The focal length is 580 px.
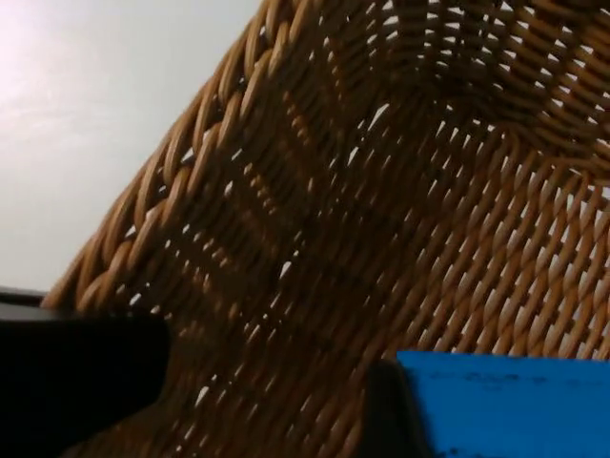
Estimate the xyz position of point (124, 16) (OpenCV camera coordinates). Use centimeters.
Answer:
(-10.9, -13.9, 35.6)

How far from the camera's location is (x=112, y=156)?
33.6 centimetres

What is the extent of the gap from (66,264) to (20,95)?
0.112 metres

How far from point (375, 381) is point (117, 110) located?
287 mm

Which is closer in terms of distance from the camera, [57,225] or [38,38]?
[57,225]

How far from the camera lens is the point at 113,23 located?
35.6 centimetres

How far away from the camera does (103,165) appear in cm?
33.5

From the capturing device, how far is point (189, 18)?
1.156 feet

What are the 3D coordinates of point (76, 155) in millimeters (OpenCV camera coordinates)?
(-131, -52, 338)

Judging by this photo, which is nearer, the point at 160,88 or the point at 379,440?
the point at 379,440

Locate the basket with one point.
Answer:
(381, 191)

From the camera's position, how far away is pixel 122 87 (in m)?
0.346

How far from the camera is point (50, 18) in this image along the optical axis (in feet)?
1.192

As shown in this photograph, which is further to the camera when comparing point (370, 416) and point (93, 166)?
point (93, 166)

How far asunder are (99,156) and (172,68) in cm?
6.8

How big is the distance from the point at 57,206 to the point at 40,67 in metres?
0.091

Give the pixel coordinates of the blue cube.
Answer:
(505, 400)

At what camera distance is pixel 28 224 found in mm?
328

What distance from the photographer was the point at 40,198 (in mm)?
333
